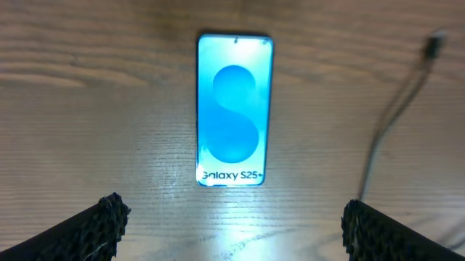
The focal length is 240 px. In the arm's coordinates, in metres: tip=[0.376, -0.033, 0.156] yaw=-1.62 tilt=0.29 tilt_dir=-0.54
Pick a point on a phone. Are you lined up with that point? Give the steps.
Phone: pixel (235, 55)
Going straight down, the gripper lands at: (212, 133)
Offset right in the picture ≈ 0.022 m
Offset up in the picture ≈ 0.078 m
Picture right, in the arm's axes = (cos(yaw), sin(yaw)) = (cos(-1.62), sin(-1.62)) = (-0.049, -0.999)
Picture up, in the arm's axes = (-sin(yaw), cos(yaw)) = (0.999, -0.049)
Move = offset right * picture right + offset up * picture up = 0.022 * (-0.049, -0.999) + 0.078 * (0.999, -0.049) = (0.077, -0.026) m
Target = tip + move = (0.376, -0.033) + (0.077, -0.026) = (0.453, -0.059) m
Length of the move = sqrt(0.077^2 + (-0.026)^2) = 0.081 m
Lined up (within 0.02 m)? 0.081 >= 0.02, so no
